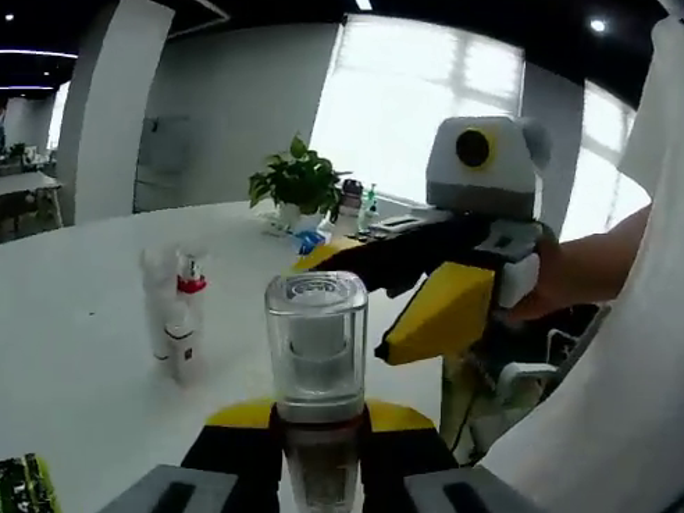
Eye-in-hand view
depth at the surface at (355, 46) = 2.22 m.
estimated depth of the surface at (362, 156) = 2.44 m.
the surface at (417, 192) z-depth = 2.38 m.
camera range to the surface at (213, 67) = 2.51 m.
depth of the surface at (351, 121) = 2.39 m.
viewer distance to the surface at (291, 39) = 2.30 m.
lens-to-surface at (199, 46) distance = 2.49 m.
